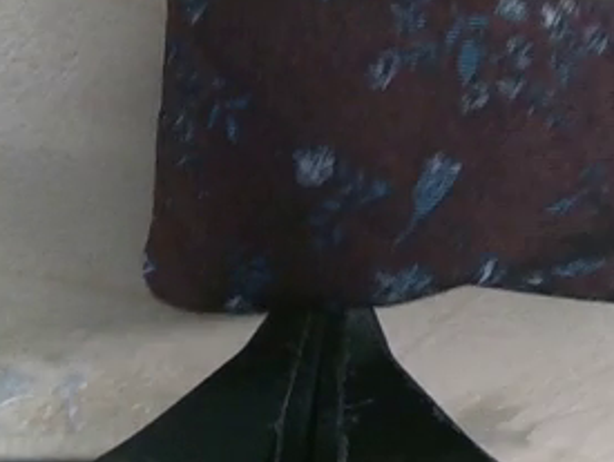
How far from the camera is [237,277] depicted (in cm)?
13.8

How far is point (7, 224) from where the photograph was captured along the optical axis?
13.1cm

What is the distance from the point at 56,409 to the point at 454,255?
0.073 metres

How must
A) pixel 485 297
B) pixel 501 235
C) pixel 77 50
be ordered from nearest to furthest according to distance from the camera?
pixel 77 50 < pixel 501 235 < pixel 485 297

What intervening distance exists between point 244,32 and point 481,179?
0.044 metres

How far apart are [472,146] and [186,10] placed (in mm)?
47

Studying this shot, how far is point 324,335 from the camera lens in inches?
4.58

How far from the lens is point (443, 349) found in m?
0.169

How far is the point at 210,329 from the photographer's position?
0.153 metres

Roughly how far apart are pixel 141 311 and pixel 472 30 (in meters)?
0.070

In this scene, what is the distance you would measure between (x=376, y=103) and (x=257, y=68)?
0.018 metres

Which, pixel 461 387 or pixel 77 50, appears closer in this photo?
pixel 77 50

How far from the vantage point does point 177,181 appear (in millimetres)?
128

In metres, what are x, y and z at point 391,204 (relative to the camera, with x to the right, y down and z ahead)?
(0.013, -0.004, 0.133)

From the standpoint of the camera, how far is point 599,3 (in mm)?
126

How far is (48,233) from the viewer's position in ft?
0.438

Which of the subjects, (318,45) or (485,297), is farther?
(485,297)

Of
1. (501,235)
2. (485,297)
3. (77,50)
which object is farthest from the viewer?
(485,297)

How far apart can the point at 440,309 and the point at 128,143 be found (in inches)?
2.65

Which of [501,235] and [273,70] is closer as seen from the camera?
[273,70]

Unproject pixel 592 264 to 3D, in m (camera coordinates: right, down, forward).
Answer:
(0.052, 0.006, 0.155)

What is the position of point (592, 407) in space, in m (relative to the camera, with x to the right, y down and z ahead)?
(0.064, 0.039, 0.192)

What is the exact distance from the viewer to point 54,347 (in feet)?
0.484
